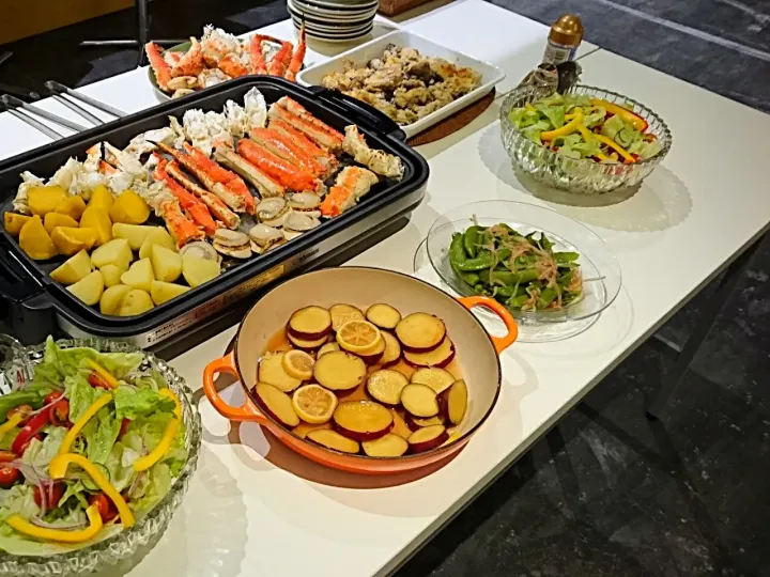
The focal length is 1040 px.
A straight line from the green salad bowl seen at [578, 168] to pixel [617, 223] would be 0.09 m long.
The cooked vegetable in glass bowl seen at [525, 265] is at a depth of 1.22 m.
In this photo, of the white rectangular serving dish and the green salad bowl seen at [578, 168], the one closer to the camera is the green salad bowl.
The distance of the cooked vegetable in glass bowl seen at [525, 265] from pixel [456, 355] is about 0.16 m.
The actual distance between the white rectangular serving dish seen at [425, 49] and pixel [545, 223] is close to 0.42 m.
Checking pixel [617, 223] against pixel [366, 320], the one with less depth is pixel [366, 320].
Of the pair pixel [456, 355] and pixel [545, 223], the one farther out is pixel [545, 223].
